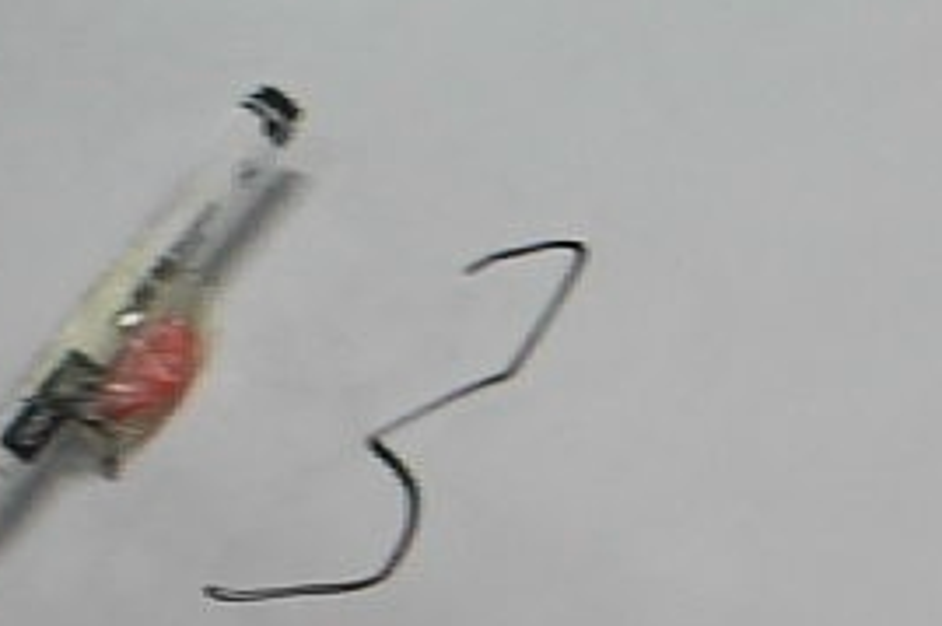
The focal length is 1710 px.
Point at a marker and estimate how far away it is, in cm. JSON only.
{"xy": [124, 358], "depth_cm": 41.0}
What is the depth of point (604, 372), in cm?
36.1
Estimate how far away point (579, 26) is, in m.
0.422
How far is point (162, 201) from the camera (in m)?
0.463
